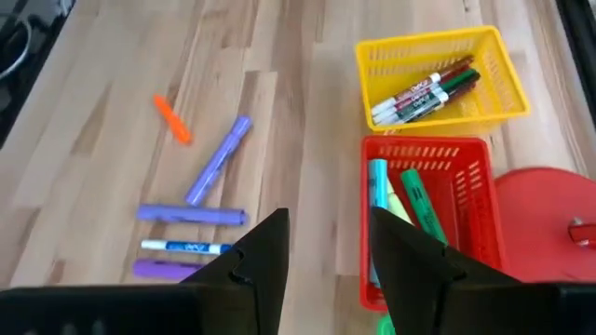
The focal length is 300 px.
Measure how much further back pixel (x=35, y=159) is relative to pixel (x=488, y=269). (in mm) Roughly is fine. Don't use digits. Three hundred twenty-one millimetres.
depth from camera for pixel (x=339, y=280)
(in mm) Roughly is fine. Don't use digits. Two hundred ninety-five millimetres.
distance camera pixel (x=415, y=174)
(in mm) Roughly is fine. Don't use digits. Three hundred six millimetres.
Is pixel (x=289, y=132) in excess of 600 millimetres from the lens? No.
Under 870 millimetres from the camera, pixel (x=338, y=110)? Yes.
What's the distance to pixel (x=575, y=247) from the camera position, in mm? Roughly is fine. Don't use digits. Two hundred sixty-one millimetres.
